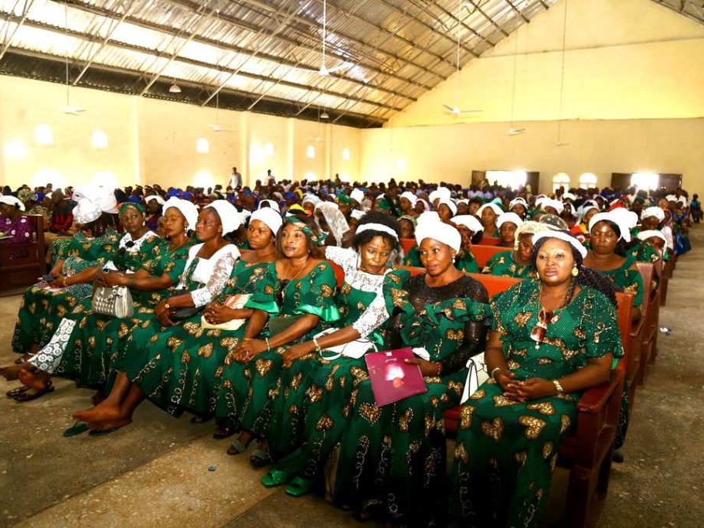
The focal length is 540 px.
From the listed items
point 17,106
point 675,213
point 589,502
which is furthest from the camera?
point 17,106

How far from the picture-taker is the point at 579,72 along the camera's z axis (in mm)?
22044

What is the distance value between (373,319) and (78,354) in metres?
2.23

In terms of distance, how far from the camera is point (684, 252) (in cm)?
1129

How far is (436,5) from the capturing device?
1847 centimetres

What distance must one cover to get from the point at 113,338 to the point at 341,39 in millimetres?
17057

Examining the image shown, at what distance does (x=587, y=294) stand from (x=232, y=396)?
78.0 inches

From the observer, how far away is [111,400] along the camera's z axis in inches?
133

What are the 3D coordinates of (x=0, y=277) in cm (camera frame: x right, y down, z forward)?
(-433, 16, 679)

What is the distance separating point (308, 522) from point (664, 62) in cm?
2362

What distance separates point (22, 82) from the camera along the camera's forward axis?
605 inches

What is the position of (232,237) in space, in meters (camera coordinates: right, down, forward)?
(-1.23, -0.27, 5.59)

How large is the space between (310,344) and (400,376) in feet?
2.06

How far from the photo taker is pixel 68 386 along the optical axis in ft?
13.2

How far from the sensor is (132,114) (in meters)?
18.3

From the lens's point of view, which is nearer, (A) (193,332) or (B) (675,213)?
(A) (193,332)

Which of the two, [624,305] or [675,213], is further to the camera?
[675,213]

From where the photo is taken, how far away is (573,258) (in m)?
2.44

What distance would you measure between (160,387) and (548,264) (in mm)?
2343

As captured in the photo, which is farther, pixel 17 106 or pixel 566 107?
pixel 566 107

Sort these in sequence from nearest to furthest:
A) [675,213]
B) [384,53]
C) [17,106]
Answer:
[675,213] → [17,106] → [384,53]

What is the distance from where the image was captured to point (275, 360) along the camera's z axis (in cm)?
295

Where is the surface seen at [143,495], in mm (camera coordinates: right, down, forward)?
(-1015, 1129, 2662)
